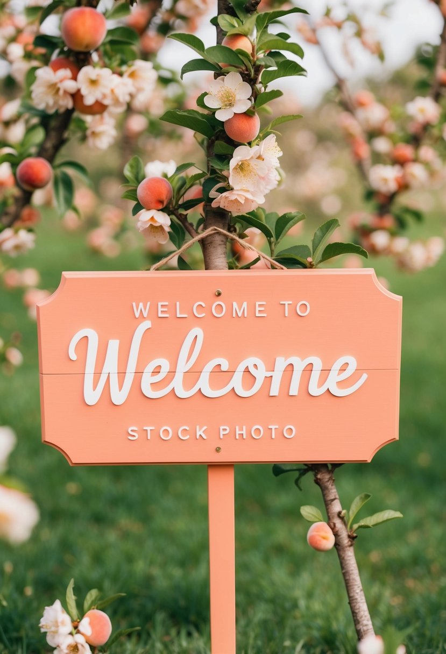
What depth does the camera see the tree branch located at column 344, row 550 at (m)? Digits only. 1.28
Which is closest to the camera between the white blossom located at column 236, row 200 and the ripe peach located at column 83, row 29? white blossom
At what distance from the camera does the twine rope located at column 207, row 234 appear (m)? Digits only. 1.25
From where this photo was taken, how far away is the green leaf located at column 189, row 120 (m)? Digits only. 1.22
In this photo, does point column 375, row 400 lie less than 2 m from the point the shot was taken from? yep
